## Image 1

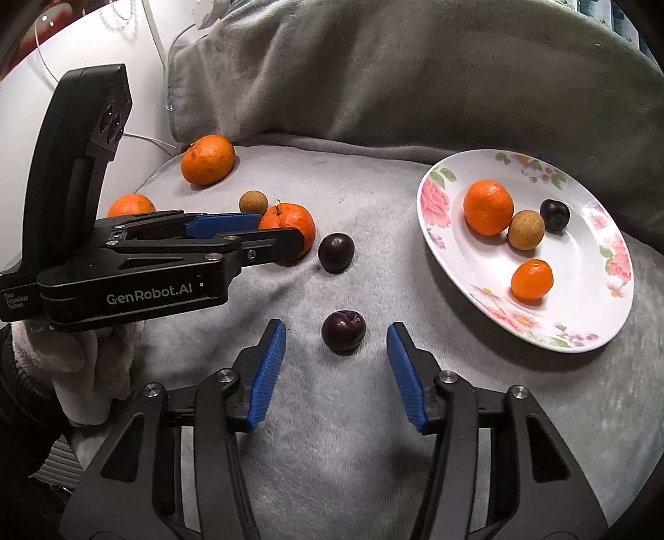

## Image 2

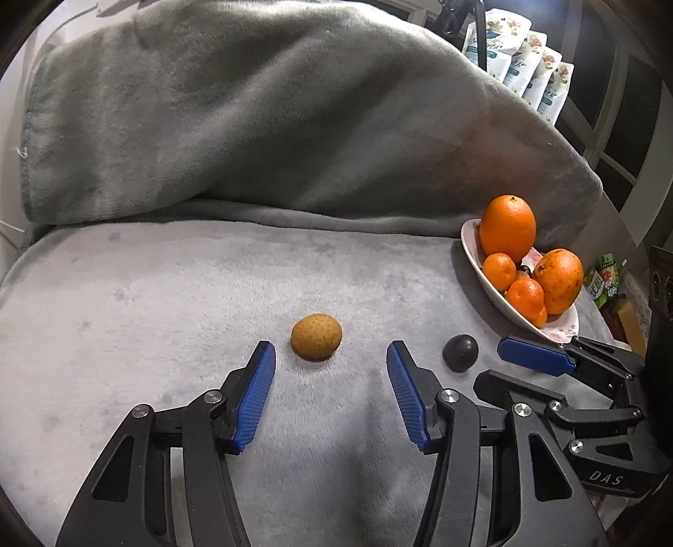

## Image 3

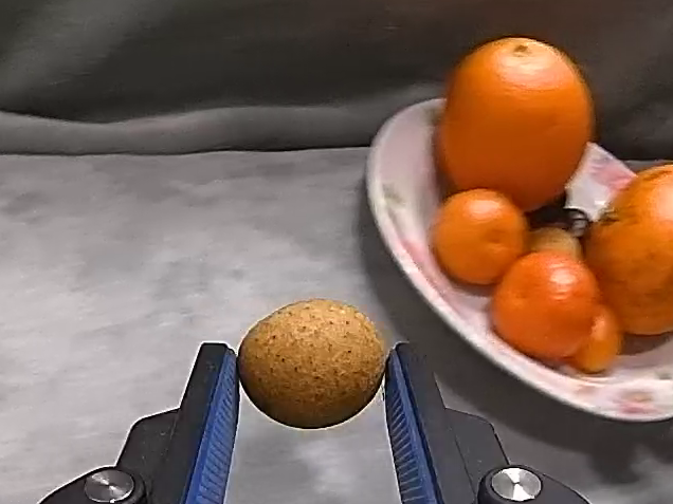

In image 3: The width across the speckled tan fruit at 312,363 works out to 27 millimeters.
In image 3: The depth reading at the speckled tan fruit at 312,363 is 113 millimeters.
